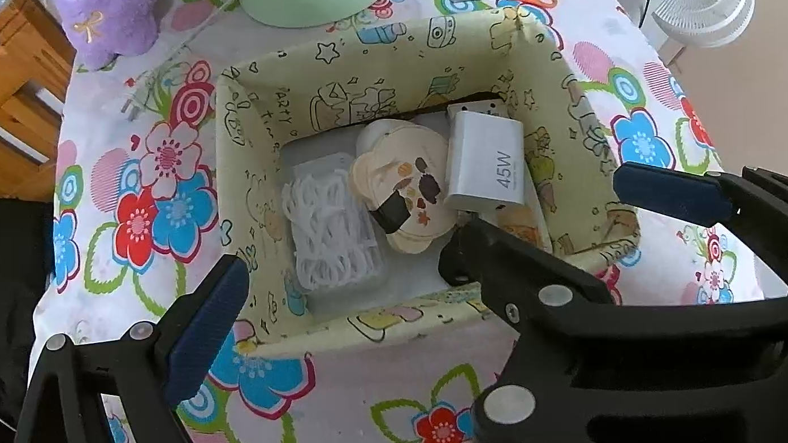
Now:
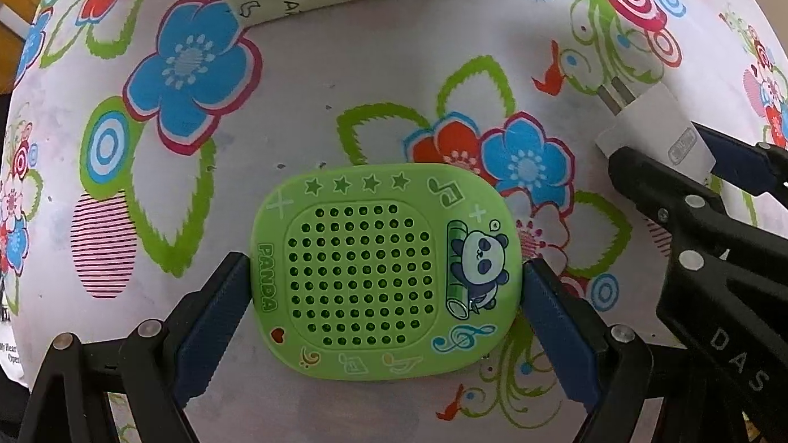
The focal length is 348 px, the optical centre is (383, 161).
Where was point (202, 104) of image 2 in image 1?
[275, 391]
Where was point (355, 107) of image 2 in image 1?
[381, 402]
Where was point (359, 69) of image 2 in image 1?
[382, 378]
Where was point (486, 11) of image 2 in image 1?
[469, 325]
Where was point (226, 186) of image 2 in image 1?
[304, 440]
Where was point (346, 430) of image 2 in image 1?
out of view
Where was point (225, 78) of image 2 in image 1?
[288, 375]
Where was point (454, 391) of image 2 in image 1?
out of view
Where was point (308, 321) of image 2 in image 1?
out of view
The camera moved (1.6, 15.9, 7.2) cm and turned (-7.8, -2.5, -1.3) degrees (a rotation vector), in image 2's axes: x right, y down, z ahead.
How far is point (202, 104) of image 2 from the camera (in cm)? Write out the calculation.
In image 1: (275, 391)
Lens distortion: too large to triangulate
Depth by eye ≈ 14.8 cm
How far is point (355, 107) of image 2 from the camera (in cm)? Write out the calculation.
In image 1: (381, 402)
Lens distortion: too large to triangulate
Depth by eye ≈ 14.4 cm
